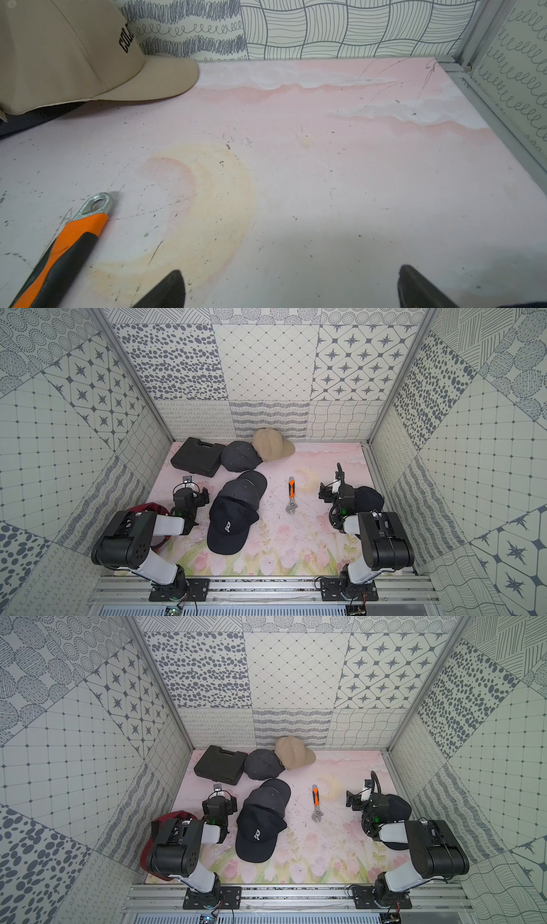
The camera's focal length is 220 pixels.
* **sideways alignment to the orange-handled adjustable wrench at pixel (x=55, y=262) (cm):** left 17
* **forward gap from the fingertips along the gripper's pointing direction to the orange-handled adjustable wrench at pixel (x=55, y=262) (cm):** 5
